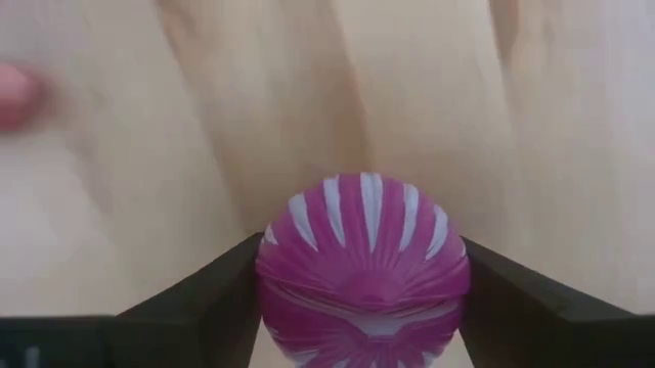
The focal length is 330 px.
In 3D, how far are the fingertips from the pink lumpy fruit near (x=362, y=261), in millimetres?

Around 34 mm.

